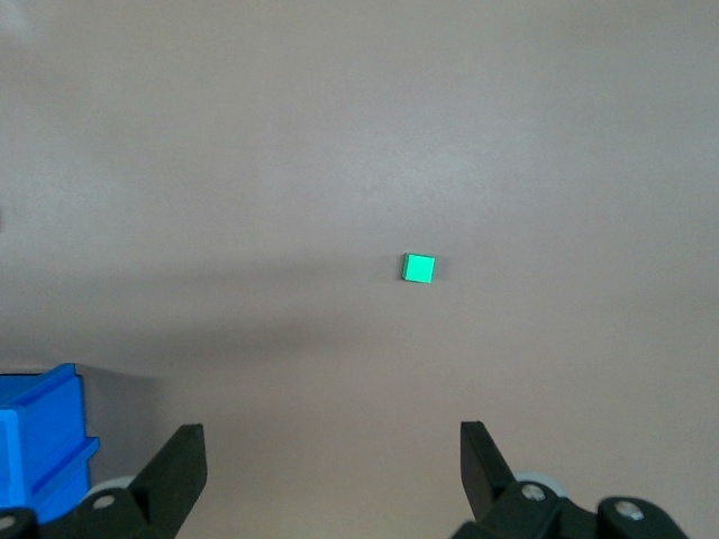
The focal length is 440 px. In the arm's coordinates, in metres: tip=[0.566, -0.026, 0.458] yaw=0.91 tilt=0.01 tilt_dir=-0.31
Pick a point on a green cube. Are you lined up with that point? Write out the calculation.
Green cube: pixel (418, 264)
Going straight down, the gripper lands at: (350, 272)
Offset right in the image: about 0.094 m
Offset up in the image: about 0.013 m
Image right, in the arm's axes = (cos(yaw), sin(yaw)) = (cos(0.91), sin(0.91)) = (0.614, 0.790)
Image up, in the arm's axes = (-sin(yaw), cos(yaw)) = (-0.790, 0.614)
Move = offset right * image right + offset up * image up = 0.094 * (0.614, 0.790) + 0.013 * (-0.790, 0.614) = (0.047, 0.082) m
Target = tip + move = (0.566, -0.026) + (0.047, 0.082) = (0.613, 0.056) m
Length of the move = sqrt(0.047^2 + 0.082^2) = 0.095 m
Lined up (within 0.02 m)? 0.095 >= 0.02, so no
